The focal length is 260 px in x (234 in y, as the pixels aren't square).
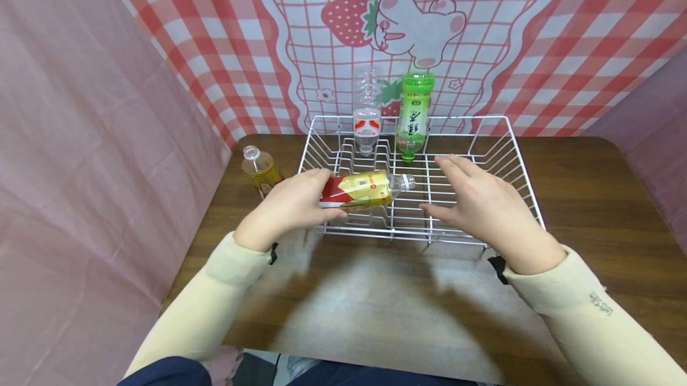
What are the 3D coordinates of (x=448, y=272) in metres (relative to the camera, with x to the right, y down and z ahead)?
(0.217, 0.175, 0.510)

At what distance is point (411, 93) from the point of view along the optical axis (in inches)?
21.03

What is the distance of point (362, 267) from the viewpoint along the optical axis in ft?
1.75

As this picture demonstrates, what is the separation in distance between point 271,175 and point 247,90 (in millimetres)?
265

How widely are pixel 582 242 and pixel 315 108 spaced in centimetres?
66.2

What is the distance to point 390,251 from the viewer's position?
1.790 feet

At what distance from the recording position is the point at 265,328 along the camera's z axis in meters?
0.48

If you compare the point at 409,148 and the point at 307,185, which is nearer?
the point at 307,185

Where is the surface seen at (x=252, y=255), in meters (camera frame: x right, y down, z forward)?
(-0.107, 0.088, 0.327)

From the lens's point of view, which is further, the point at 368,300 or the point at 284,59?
the point at 284,59

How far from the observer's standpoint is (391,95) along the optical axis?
61.3 centimetres

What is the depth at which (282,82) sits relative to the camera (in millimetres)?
606

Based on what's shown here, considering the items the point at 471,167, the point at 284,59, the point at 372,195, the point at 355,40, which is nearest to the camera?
the point at 471,167

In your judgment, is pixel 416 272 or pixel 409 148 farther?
pixel 409 148

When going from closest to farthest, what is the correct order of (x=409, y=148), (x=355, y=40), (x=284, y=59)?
(x=355, y=40)
(x=284, y=59)
(x=409, y=148)

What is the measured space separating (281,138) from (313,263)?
1.438ft

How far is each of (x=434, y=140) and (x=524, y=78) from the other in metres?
0.25

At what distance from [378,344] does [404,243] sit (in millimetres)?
213

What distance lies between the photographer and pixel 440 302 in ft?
1.61

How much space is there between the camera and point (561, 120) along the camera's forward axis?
2.075 feet

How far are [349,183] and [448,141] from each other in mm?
447

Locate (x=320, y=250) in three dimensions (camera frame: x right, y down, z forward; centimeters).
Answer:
(-3.8, 14.1, 56.7)

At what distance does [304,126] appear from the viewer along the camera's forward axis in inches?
29.26
